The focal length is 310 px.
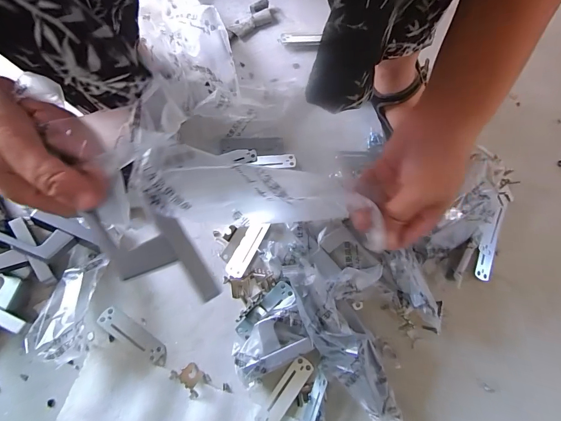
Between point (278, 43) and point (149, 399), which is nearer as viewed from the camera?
point (149, 399)

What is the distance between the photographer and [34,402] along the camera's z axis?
406 millimetres

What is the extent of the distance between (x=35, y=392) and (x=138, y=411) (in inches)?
5.61

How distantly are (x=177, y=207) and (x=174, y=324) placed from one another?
0.253 metres

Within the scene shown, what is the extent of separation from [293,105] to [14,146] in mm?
370

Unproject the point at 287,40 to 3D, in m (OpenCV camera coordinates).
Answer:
(0.012, -0.281, 0.521)

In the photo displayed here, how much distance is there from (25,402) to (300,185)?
1.502ft

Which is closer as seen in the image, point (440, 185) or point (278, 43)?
point (440, 185)

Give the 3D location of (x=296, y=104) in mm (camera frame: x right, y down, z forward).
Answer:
(25, -167, 495)

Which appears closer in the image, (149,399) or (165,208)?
(165,208)

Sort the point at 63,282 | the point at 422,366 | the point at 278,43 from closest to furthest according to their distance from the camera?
the point at 63,282
the point at 422,366
the point at 278,43

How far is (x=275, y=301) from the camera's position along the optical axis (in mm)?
411

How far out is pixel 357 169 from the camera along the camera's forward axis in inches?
18.72

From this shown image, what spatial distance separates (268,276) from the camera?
1.368 feet

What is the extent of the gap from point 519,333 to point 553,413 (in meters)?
0.108

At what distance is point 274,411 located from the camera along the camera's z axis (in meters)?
0.396

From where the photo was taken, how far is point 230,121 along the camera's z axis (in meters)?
0.481

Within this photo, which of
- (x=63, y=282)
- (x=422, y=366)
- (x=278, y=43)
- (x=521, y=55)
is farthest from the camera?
(x=278, y=43)

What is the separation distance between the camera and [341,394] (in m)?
0.406

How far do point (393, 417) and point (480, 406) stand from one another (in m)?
0.158

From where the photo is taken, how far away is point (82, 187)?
220 mm

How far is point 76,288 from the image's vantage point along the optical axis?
385 millimetres

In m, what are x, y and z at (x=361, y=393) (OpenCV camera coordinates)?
(0.096, 0.214, 0.368)
